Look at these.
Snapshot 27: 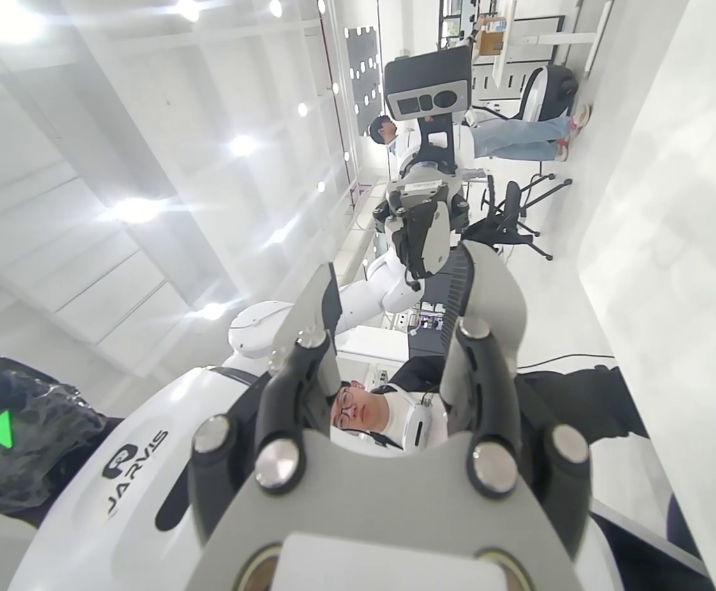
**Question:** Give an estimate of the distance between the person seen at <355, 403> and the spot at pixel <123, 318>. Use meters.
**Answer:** 2.94

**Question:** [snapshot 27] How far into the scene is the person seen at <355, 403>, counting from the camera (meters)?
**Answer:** 0.94

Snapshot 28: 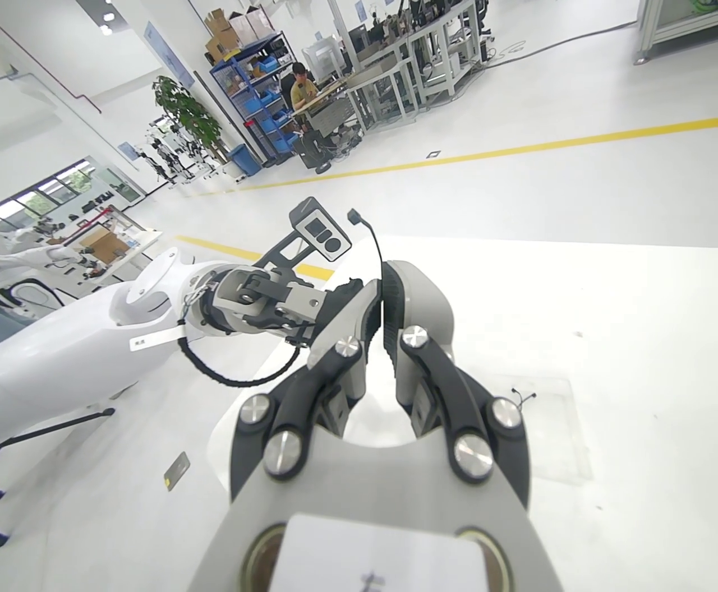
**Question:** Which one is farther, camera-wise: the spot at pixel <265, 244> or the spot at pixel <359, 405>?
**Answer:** spot at pixel <265, 244>

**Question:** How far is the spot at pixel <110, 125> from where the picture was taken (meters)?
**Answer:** 4.80

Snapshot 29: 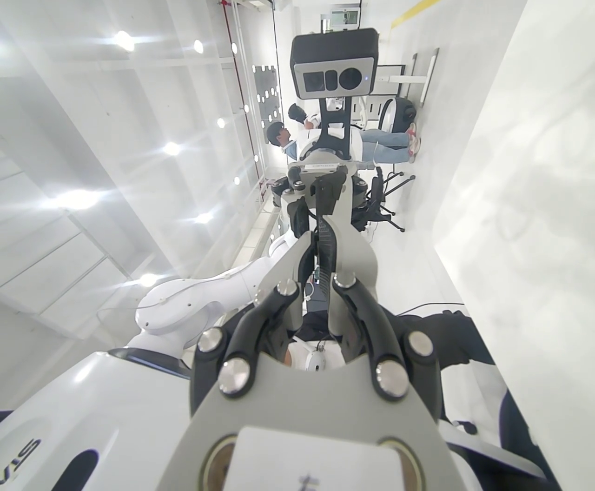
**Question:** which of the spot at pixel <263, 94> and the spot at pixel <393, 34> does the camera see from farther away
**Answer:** spot at pixel <263, 94>

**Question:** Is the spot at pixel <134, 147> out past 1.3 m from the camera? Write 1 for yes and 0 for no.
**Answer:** 1

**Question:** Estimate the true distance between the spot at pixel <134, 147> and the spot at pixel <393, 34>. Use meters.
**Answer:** 4.28

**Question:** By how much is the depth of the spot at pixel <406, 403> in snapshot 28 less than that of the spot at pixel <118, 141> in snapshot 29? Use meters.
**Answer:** 2.54

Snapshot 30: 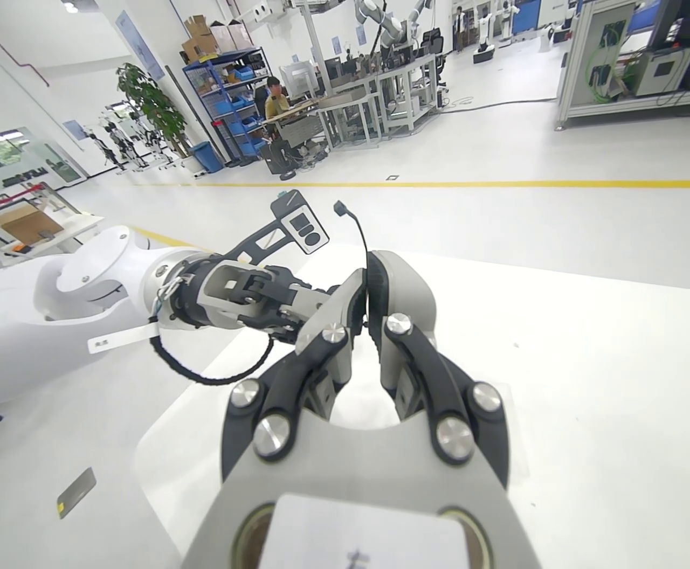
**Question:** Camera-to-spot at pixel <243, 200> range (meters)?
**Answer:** 3.25

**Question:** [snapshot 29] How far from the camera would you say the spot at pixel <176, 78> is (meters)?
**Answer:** 3.31

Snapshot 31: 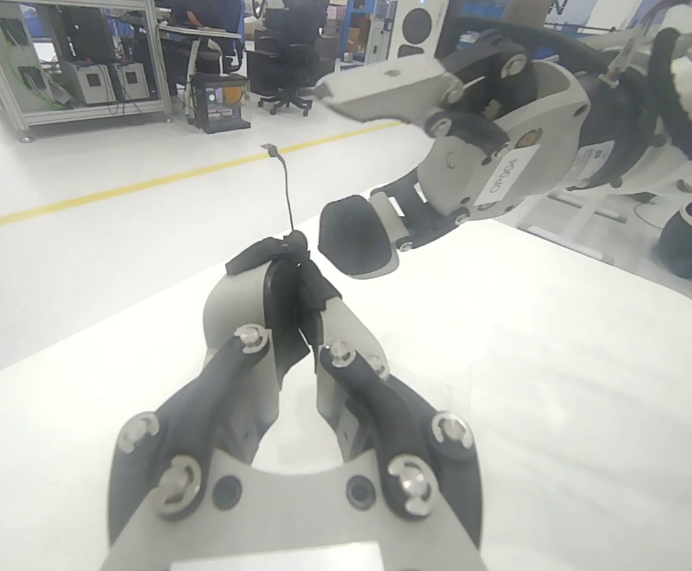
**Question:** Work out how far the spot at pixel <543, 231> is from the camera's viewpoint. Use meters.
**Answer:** 2.21

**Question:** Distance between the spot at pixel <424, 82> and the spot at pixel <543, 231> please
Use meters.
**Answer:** 2.43

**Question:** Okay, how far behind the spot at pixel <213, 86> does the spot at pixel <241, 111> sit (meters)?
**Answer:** 0.47

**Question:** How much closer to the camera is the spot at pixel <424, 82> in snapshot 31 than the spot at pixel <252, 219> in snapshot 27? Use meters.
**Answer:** 3.75

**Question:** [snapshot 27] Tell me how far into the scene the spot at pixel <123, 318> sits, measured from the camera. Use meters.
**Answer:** 2.94

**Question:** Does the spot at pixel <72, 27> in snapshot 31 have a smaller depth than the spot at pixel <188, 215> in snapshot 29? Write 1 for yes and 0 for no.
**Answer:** 1

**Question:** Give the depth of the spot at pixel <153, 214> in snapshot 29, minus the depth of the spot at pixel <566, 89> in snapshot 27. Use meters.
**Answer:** 1.24

